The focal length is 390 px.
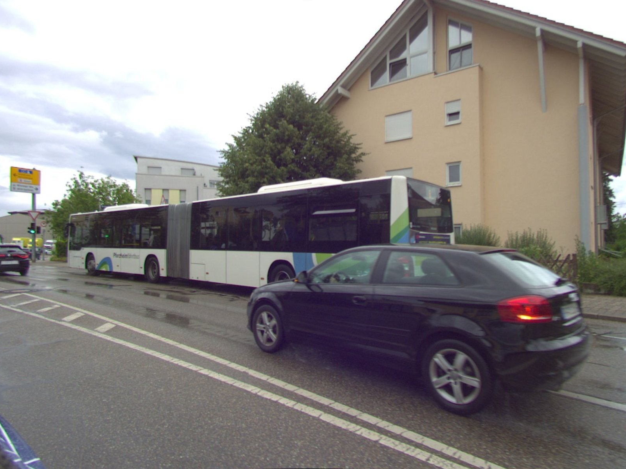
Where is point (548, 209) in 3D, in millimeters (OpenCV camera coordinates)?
(9602, -997, 16030)

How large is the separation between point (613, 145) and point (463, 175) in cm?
1754

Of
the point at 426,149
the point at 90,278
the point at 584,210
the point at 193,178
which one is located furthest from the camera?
the point at 193,178

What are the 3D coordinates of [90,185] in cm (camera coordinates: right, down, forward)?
(-1755, -379, 3063)

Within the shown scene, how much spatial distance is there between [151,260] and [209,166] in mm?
40364

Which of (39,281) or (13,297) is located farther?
(39,281)

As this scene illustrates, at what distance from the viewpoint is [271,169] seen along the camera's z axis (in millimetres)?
16466

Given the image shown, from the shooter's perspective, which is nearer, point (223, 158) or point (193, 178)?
point (223, 158)

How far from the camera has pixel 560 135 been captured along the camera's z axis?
15831mm

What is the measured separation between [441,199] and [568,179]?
11.5 m

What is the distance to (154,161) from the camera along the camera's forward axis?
49.9 meters

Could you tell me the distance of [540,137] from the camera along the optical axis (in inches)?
640

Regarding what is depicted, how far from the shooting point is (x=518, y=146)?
16.7m

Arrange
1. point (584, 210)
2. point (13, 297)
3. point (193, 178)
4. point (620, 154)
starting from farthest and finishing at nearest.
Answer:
point (193, 178) → point (620, 154) → point (584, 210) → point (13, 297)

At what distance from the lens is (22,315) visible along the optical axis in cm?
760

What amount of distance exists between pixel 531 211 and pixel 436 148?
15.9ft

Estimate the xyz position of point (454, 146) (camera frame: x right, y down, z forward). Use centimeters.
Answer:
(641, -387, 1772)

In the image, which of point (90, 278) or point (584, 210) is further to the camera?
point (90, 278)

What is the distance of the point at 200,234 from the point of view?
40.0 feet

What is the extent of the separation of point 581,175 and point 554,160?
128 cm

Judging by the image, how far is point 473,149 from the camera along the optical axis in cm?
1721

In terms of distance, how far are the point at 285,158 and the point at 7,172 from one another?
960 inches

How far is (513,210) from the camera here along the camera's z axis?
655 inches
